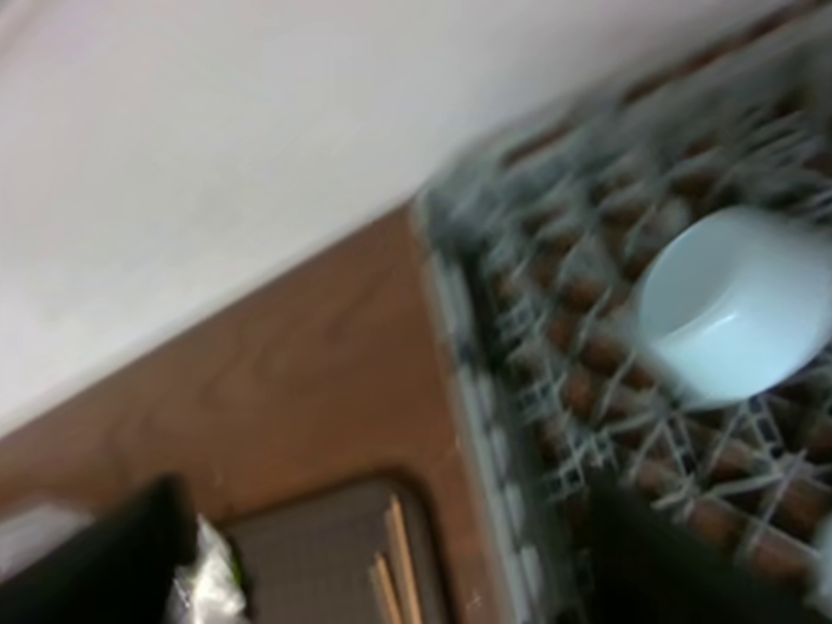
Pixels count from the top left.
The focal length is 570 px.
How far forward of the tool tip is the cup at column 744, row 292, along the tool axis in inches?
8.0 inches
How far laterally do the gripper fingers have to travel to be aligned with the cup at column 744, row 292 in inches?
7.8 inches right
